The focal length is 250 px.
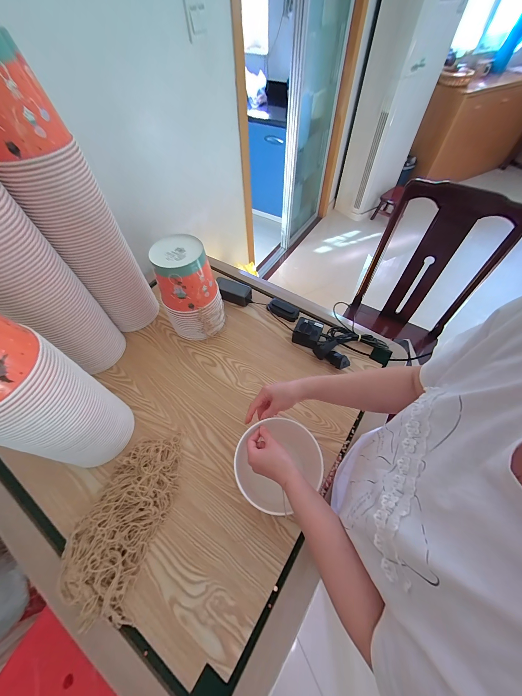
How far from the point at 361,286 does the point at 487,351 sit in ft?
3.426

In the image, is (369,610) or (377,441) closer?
(369,610)

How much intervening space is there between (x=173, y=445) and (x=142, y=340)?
0.354 m

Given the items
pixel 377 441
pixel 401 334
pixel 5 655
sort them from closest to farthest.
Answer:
pixel 377 441 < pixel 5 655 < pixel 401 334

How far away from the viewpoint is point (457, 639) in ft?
0.581

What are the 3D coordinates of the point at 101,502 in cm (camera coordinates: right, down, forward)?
(-32.5, 31.4, 51.2)

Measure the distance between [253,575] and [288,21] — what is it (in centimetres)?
295.0

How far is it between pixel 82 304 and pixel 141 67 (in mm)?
991

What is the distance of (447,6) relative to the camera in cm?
152.1

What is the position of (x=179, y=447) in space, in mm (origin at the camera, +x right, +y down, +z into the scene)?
(-194, 236, 600)

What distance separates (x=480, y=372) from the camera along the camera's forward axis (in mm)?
275

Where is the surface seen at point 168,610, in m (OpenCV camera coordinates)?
(-0.166, 0.471, 0.452)

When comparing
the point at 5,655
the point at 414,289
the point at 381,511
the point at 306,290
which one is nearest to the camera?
the point at 381,511

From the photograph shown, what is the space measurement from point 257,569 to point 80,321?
65.6 cm

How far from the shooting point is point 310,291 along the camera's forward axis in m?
2.210

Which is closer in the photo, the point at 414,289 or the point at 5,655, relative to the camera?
the point at 5,655

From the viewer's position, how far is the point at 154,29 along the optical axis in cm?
82.2

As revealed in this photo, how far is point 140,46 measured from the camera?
874 mm

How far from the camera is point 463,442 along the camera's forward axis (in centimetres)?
24.8

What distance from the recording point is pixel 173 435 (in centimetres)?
61.7

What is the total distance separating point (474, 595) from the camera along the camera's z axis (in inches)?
6.97

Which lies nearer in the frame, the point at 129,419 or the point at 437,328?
the point at 129,419

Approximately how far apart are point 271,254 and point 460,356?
2104 mm
